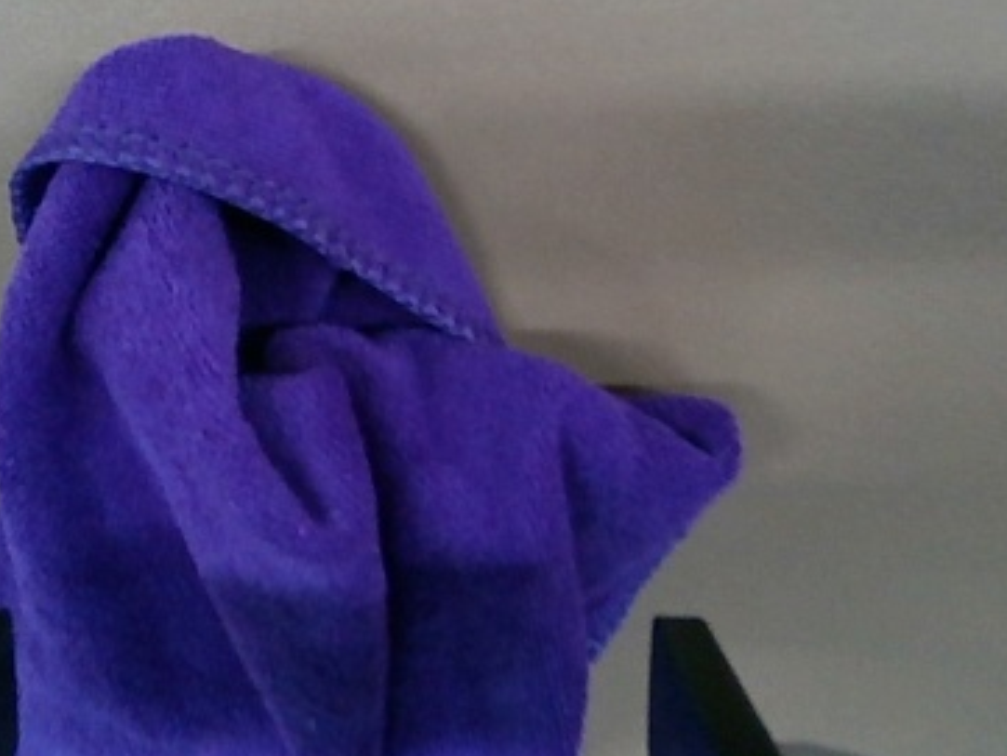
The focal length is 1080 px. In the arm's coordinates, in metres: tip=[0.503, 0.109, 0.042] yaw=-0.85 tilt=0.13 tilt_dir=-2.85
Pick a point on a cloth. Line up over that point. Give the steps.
Cloth: at (269, 523)
Going straight down, the gripper lands at: (343, 637)
Error right in the image ≈ -0.009 m
Error up in the image ≈ 0.023 m
Image right, in the arm's axes = (cos(yaw), sin(yaw)) = (cos(-0.85), sin(-0.85)) = (0.660, -0.751)
Image up, in the arm's axes = (-sin(yaw), cos(yaw)) = (0.751, 0.660)
Move = error right × image right + error up × image up = -0.009 × (0.660, -0.751) + 0.023 × (0.751, 0.660) = (0.011, 0.022) m
New position = tip + move = (0.503, 0.109) + (0.011, 0.022) = (0.514, 0.131) m
Length of the move = √(0.011² + 0.022²) = 0.025 m
Lined up to begin with (within 0.02 m)? 0.025 ≥ 0.02, so no
